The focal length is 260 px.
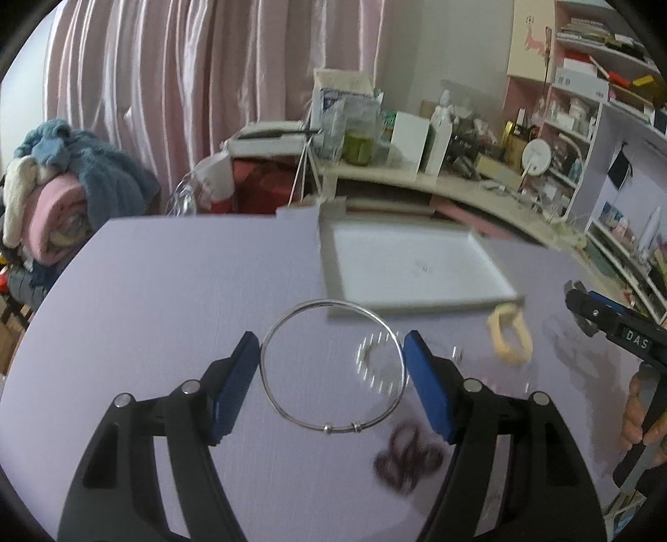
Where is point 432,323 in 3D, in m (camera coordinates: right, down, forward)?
(0.120, 0.060, 0.286)

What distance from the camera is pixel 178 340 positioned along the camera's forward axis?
23.0cm

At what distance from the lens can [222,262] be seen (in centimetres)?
32.9

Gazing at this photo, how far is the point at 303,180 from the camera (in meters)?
0.656

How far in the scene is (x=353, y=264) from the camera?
0.352 meters

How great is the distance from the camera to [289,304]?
0.942 ft

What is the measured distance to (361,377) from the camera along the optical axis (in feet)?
0.746

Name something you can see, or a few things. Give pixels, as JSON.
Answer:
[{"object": "thin silver bangle", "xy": [292, 411]}, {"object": "dark red bead string", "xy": [407, 459]}]

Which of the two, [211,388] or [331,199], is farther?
[331,199]

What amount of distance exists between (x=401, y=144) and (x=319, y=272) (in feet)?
1.993

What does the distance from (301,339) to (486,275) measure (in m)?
0.315

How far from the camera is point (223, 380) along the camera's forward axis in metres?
0.076

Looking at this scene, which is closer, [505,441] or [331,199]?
[505,441]

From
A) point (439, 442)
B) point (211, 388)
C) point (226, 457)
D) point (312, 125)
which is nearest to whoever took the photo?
point (211, 388)

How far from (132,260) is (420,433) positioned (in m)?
0.439

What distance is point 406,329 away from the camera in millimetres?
276

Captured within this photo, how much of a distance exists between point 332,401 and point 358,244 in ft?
0.795

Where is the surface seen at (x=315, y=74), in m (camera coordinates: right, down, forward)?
(-0.055, -0.636, 0.641)
